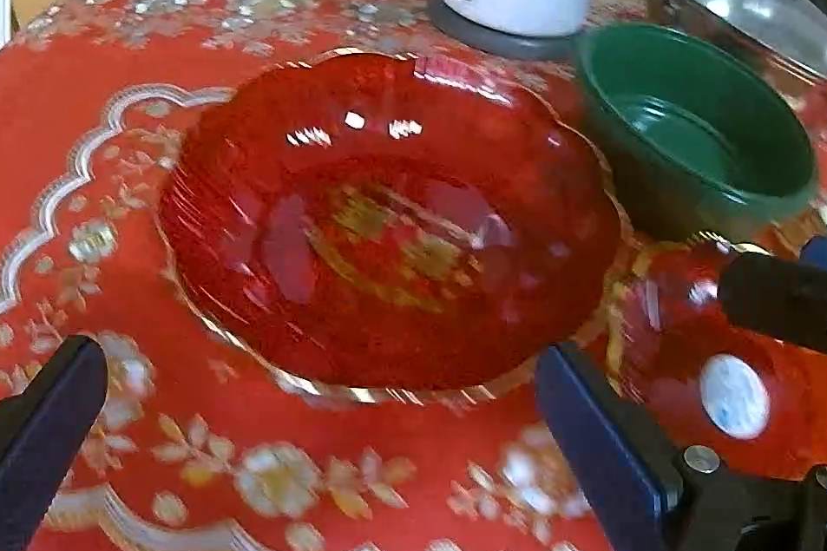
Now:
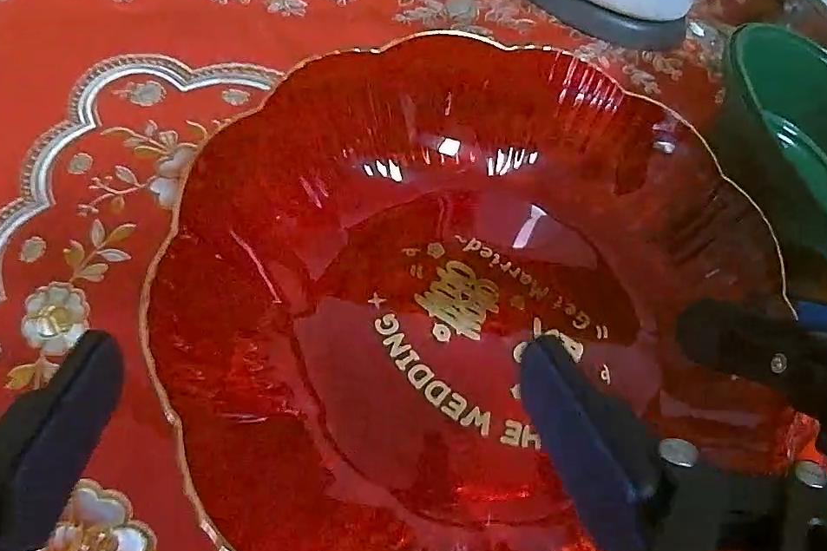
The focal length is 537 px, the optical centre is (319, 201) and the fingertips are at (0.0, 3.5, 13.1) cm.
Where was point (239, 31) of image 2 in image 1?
[222, 67]
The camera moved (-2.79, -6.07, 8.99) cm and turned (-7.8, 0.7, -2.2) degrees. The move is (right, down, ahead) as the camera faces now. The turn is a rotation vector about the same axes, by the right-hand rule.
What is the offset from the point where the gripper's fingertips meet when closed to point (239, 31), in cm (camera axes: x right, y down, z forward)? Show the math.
In image 1: (222, 67)
Lens distortion: small
Corrected for the turn = (222, 67) rotated by (7.8, -0.7, 2.2) degrees = (218, -18)
Shift in y = -18 − 31 = -49 px
Pixels from centre = -18 − 201 = -219 px
Depth = (focal length × move down − pixels from centre × move ahead) / shift = (537 × (-6.07) − (-219) × 8.99) / (-49) = (-3259.59 − (-1968.81)) / (-49) = -1290.78 / (-49) = 26.3 cm
Right of the camera ≈ -4.1 cm
Down from the camera ≈ -8.7 cm
Offset = (right, down, depth) − fingertips = (-4.1, -8.7, 26.3) − (0.0, 3.5, 13.1) = (-4.1, -12.2, 13.2) cm
Would the fingertips close on that exact spot? no
